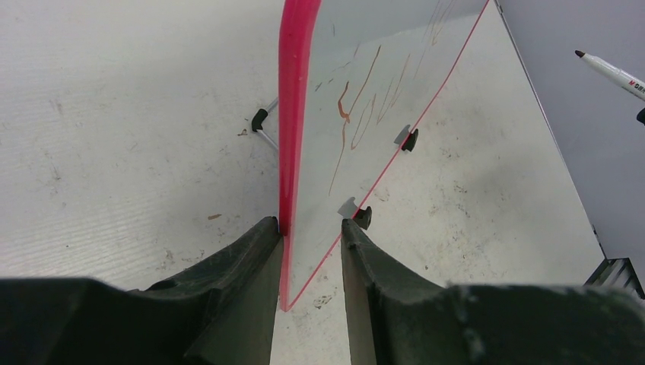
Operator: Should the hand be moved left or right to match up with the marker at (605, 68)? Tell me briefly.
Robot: Right, no doubt.
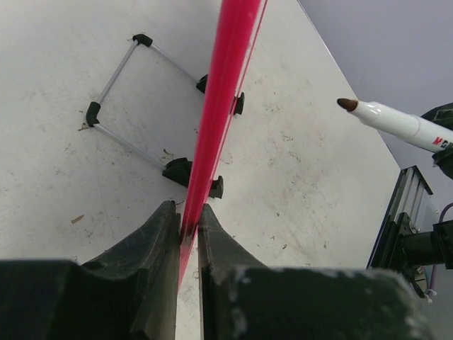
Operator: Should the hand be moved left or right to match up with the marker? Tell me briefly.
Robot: Right, no doubt.
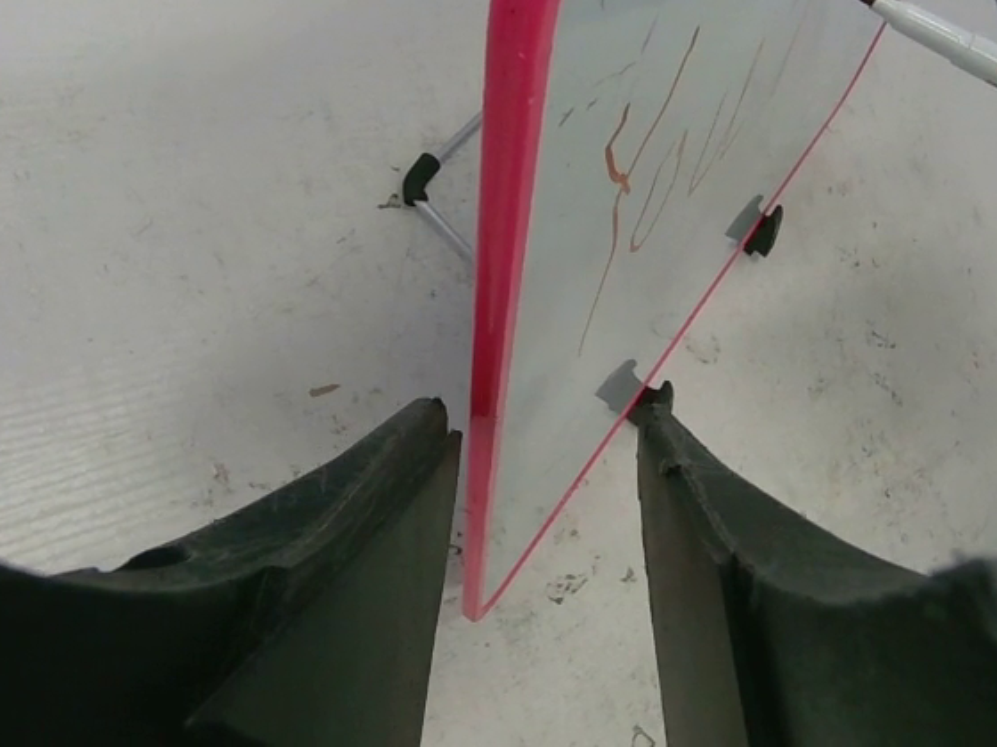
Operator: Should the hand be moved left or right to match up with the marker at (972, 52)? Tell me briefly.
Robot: Right, no doubt.
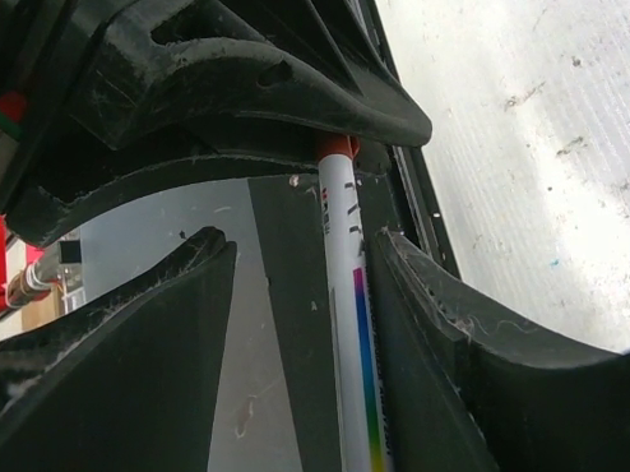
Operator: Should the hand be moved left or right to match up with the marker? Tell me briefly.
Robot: Right, no doubt.
